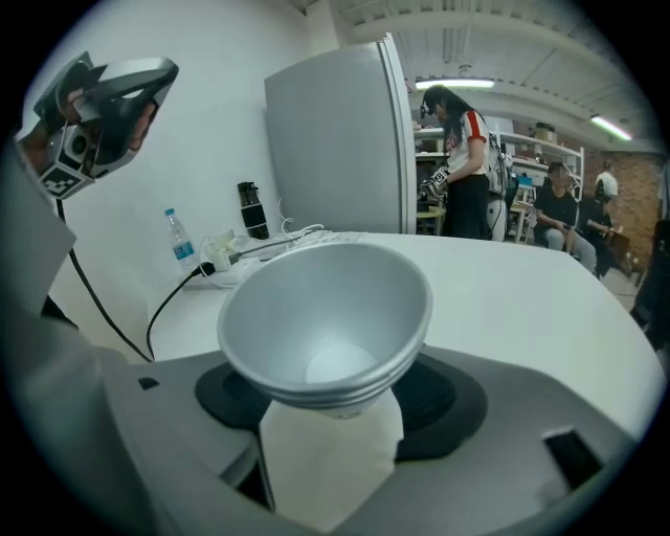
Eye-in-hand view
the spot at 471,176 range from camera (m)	0.71
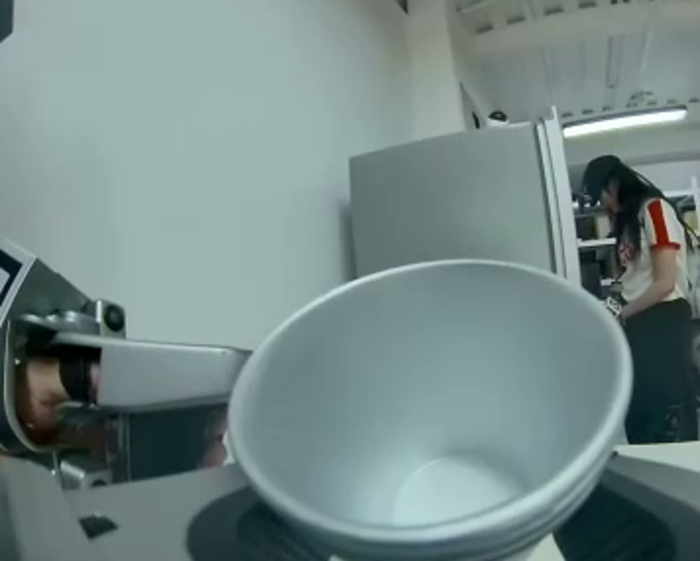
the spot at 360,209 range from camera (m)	0.81
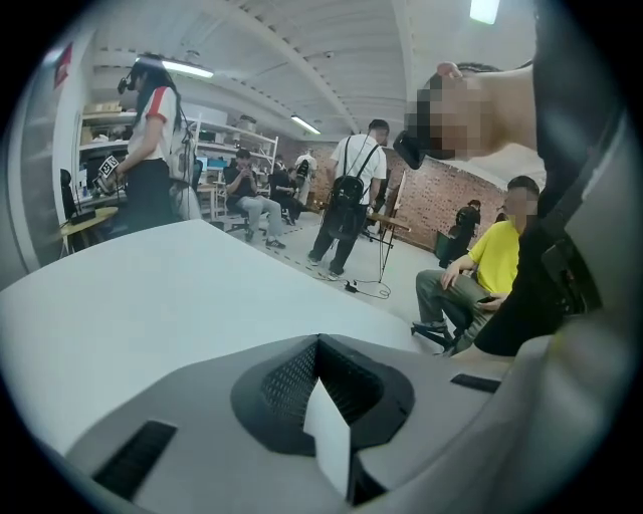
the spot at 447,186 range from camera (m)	3.19
